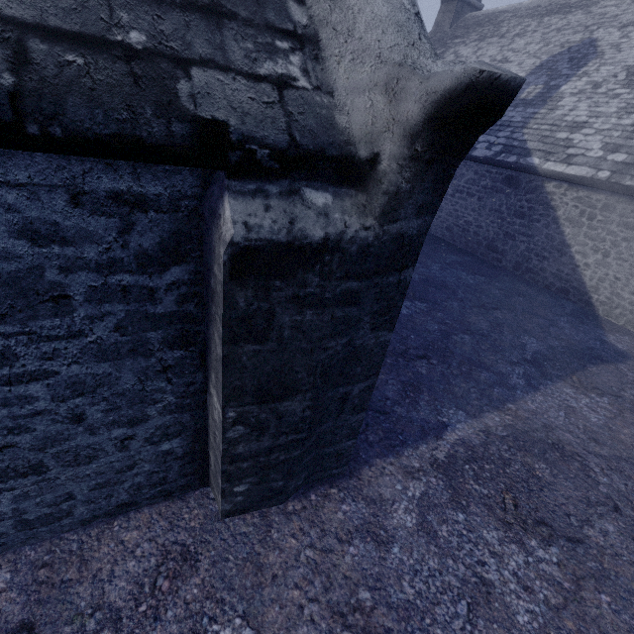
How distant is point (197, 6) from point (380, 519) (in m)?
3.79

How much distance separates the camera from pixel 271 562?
251 cm

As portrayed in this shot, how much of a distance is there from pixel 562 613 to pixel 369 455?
1882 millimetres

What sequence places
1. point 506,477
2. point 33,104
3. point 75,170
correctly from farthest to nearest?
point 506,477
point 75,170
point 33,104

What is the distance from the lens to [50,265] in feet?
4.86

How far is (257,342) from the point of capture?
1811 mm

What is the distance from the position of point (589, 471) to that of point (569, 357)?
290 centimetres

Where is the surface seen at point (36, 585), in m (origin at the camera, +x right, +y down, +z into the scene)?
(-1.93, 1.85, 2.18)

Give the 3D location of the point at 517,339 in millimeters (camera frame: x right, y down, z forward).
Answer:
(3975, 442, 6281)

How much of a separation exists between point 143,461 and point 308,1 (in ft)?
10.4

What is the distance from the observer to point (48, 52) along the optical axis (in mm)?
1129

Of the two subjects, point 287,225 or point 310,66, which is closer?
point 287,225

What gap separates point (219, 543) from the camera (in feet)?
8.39

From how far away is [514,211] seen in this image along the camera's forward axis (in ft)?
31.7

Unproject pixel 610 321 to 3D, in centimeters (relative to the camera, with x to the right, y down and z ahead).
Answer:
(726, 11, 784)

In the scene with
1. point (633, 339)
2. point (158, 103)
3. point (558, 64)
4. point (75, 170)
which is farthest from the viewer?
point (558, 64)

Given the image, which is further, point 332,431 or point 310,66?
point 332,431

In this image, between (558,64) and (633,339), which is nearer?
(633,339)

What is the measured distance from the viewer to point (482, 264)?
10195 millimetres

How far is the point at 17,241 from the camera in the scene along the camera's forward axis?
1.38 meters

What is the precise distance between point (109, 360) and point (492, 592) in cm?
338

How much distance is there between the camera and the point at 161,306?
182cm

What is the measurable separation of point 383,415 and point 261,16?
3.84m
